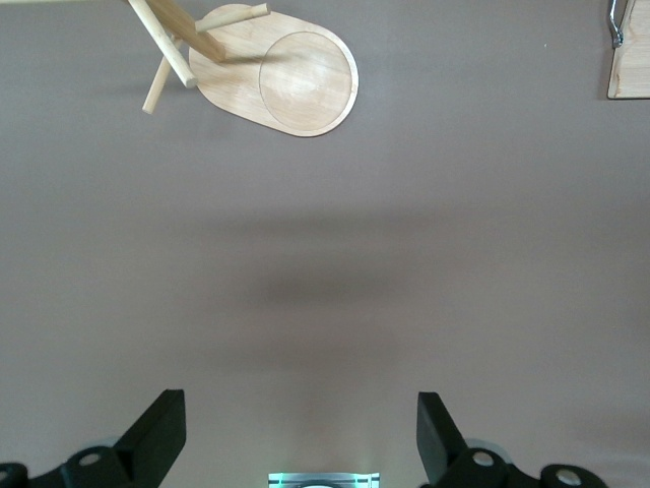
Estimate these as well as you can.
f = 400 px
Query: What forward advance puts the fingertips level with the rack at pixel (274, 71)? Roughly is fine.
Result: 36 centimeters
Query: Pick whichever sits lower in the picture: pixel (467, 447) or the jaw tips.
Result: pixel (467, 447)
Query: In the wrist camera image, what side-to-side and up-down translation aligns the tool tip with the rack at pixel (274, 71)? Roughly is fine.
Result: left 6 centimeters, up 26 centimeters
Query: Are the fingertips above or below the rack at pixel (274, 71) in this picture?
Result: below
